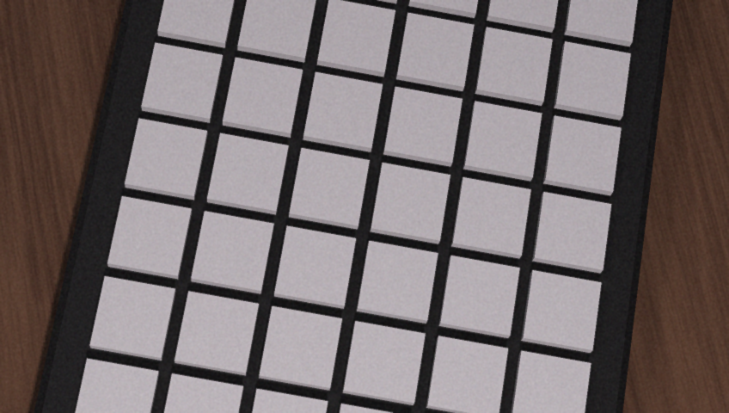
Depth of point x=136, y=167 from the viewer?
Answer:
It's roughly 39.5cm from the lens.
Find the distance between point x=186, y=322 and the camera.
Answer:
I'd say 38.6cm.
If I'm looking through this camera, how far away is point x=542, y=161?
Answer:
40.6cm from the camera.
What is the direct line distance between point x=283, y=366 and point x=542, y=161?
Answer:
My estimate is 7.8cm.
Calculate the distance from point x=186, y=322 to point x=355, y=310.
Answer:
It comes to 3.8cm.
Distance of point x=564, y=104 from the lens?
Answer:
It's roughly 40.7cm from the lens.
Given 20cm, is point x=355, y=310 nearer the camera than that?
Answer:
No
